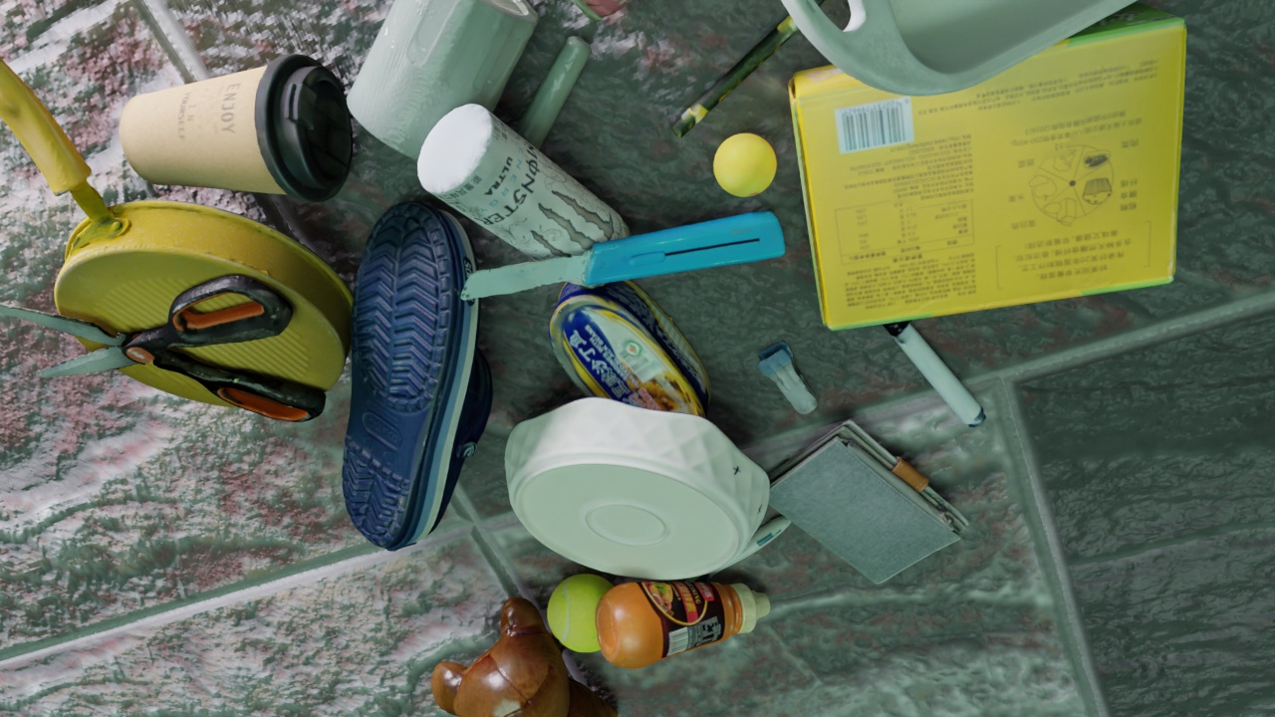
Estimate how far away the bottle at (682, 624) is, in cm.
74.6
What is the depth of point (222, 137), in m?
0.552
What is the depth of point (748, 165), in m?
0.568
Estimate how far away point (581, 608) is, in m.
0.748
